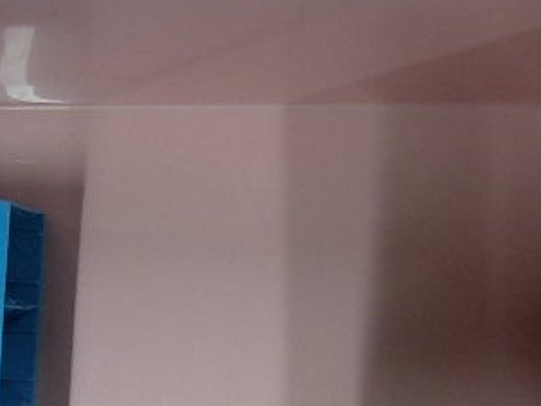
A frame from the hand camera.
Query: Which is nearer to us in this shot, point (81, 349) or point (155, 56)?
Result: Point (155, 56)
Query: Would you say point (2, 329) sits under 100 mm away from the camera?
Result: No
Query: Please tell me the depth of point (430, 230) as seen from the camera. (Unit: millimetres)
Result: 269 mm
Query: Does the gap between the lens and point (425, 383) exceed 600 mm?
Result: No
